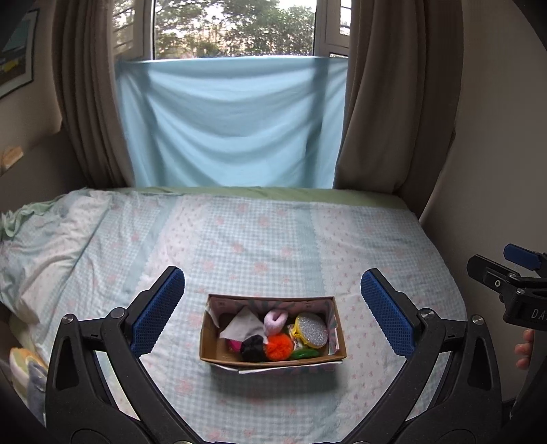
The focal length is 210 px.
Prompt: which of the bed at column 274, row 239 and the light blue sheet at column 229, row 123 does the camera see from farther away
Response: light blue sheet

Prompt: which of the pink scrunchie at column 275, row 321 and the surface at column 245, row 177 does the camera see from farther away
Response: surface at column 245, row 177

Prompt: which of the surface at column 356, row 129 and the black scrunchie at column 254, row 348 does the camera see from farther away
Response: surface at column 356, row 129

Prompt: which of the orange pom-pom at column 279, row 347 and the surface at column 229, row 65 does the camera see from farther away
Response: surface at column 229, row 65

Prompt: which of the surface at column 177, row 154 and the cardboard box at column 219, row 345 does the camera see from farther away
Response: surface at column 177, row 154

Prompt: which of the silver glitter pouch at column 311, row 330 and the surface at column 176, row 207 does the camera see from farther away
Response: surface at column 176, row 207

